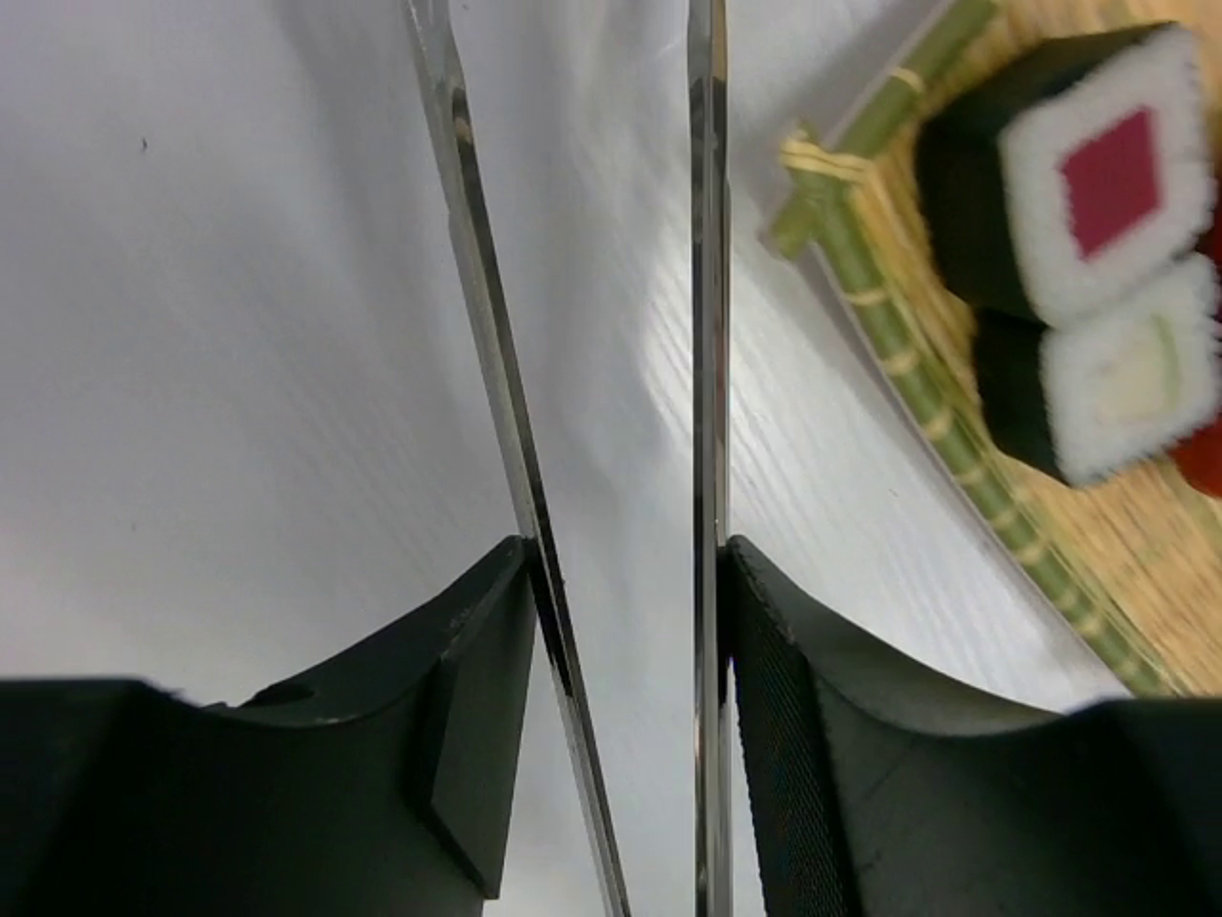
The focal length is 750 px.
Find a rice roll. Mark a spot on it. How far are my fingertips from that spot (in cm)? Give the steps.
Where the fingertips would meet: at (625, 556), depth ≈ 14.9 cm
Rice roll: at (1066, 172), depth ≈ 12.6 cm
Forward = object depth - fingertip depth = 12.6 - 14.9 = -2.3 cm
Right of the fingertips ≈ 7.5 cm
Down from the fingertips ≈ -6.8 cm
Straight-line distance = √(forward² + right² + down²) = √((-2.3)² + 7.5² + (-6.8)²) = 10.4 cm
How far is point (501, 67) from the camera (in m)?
0.141
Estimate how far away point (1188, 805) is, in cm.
3.0
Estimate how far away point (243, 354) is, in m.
0.156
